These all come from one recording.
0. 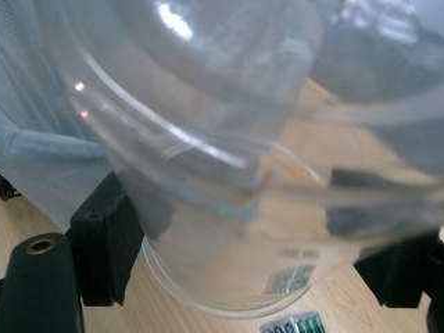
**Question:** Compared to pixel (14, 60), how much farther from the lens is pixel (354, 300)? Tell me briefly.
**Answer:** Around 5.0 inches deeper.

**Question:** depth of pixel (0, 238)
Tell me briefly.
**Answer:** The depth is 15.0 inches.

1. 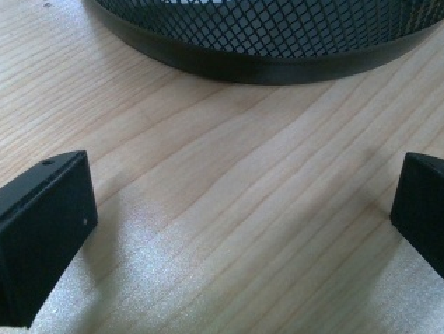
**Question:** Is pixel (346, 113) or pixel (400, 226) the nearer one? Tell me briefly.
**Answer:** I'd say pixel (400, 226).

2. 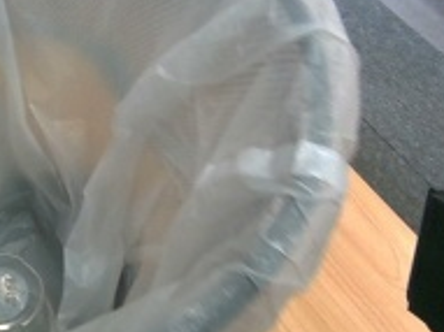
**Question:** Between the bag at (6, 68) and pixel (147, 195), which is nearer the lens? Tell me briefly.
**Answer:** The bag at (6, 68), I think.

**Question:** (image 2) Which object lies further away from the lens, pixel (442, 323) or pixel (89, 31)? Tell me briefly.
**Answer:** Pixel (89, 31), it's more distant.

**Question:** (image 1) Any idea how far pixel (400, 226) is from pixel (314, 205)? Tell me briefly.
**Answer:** Somewhere around 1.3 inches.

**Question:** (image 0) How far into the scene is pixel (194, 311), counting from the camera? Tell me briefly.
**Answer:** Looks like 13.7 inches.

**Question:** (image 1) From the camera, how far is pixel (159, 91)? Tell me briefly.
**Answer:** The depth is 5.9 inches.

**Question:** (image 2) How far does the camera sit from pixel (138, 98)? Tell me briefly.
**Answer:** 9.5 inches or so.

